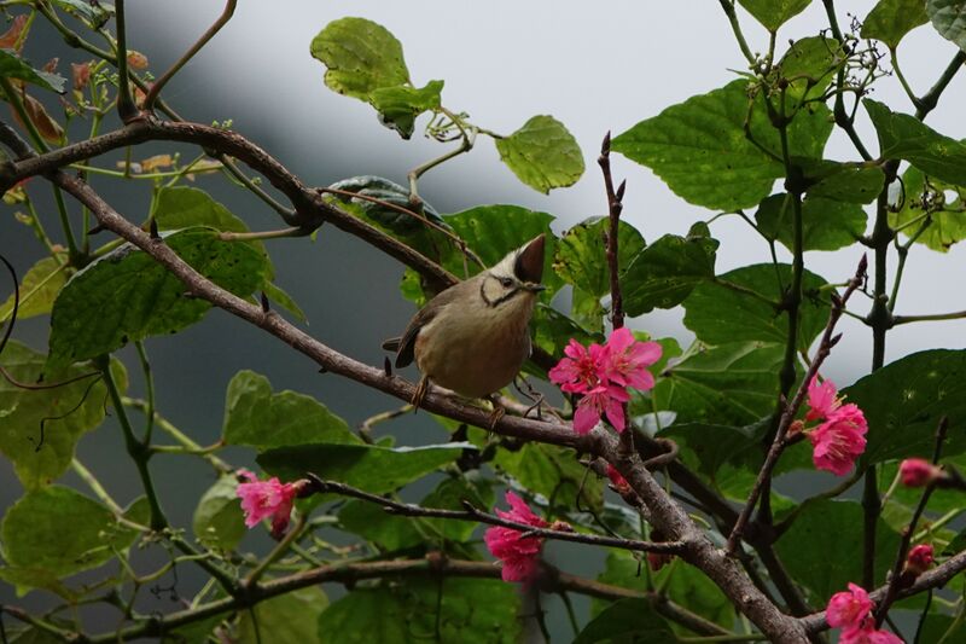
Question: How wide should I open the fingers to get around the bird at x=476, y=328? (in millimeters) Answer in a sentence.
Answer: For the bird at x=476, y=328, the width is 53 mm.

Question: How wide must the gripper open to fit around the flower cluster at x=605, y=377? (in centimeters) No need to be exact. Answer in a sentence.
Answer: The real width of the flower cluster at x=605, y=377 is roughly 4 cm.

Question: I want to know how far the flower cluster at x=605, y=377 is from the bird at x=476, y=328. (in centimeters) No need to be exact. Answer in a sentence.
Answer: The segment joining the flower cluster at x=605, y=377 and the bird at x=476, y=328 has a length of 17 cm.

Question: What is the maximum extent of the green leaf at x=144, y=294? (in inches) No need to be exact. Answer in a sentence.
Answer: Tip to tip, the green leaf at x=144, y=294 measures about 4 in.

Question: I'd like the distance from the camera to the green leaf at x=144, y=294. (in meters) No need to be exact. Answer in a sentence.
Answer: The green leaf at x=144, y=294 has a depth from the camera of 0.83 m.

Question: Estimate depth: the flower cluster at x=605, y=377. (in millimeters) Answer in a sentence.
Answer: The flower cluster at x=605, y=377 sits 664 mm from the camera.

